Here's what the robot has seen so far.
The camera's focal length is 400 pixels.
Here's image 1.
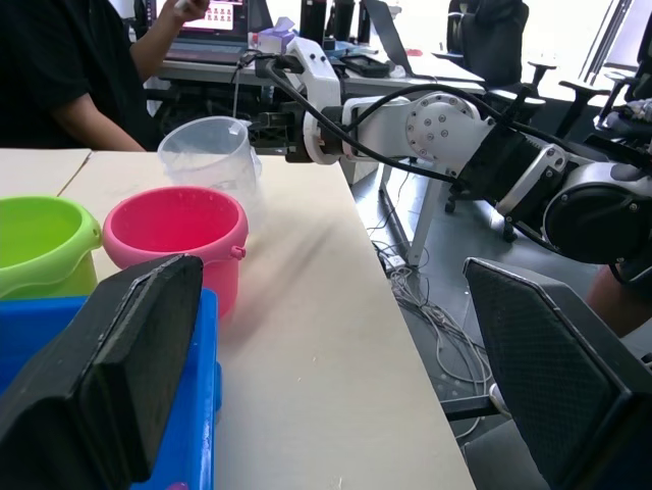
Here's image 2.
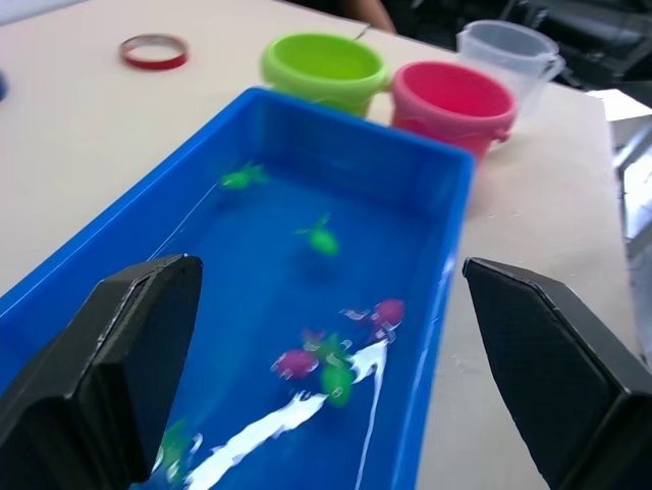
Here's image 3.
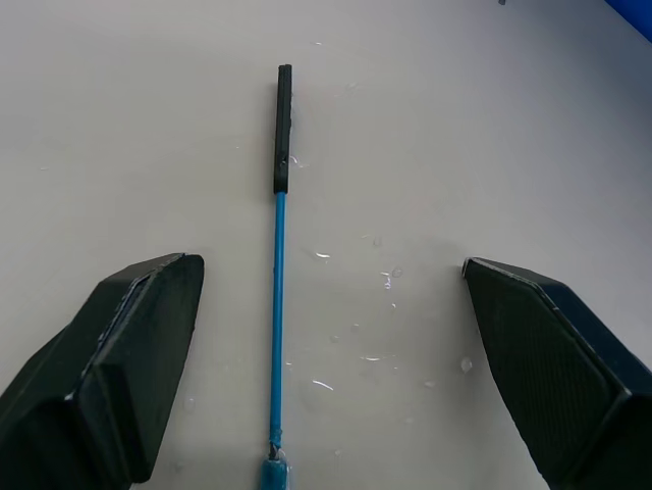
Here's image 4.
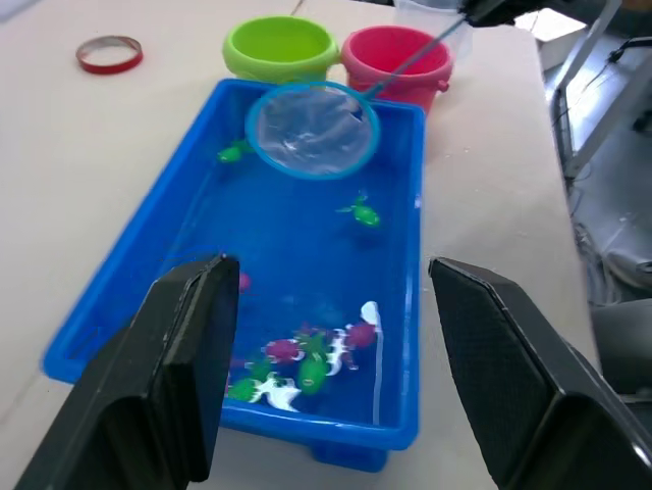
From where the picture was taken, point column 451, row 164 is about 438 mm away.
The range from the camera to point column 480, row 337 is 73 mm.
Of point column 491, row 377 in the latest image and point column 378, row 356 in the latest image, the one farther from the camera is point column 378, row 356 in the latest image.
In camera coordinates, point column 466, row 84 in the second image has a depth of 393 mm.
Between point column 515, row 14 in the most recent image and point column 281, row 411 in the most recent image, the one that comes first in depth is point column 281, row 411 in the most recent image.
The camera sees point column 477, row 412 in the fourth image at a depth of 74 mm.
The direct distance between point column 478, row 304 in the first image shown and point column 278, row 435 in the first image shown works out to 228 mm.
